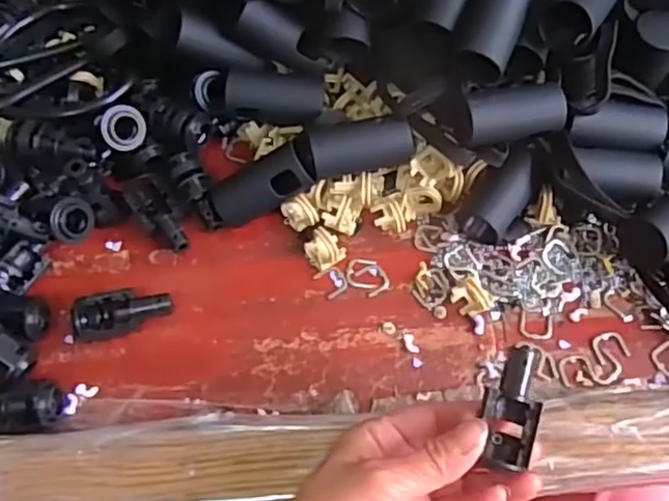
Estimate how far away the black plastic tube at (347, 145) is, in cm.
39.5
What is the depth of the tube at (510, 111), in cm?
38.7
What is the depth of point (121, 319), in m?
0.374
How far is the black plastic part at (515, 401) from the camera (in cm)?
29.4
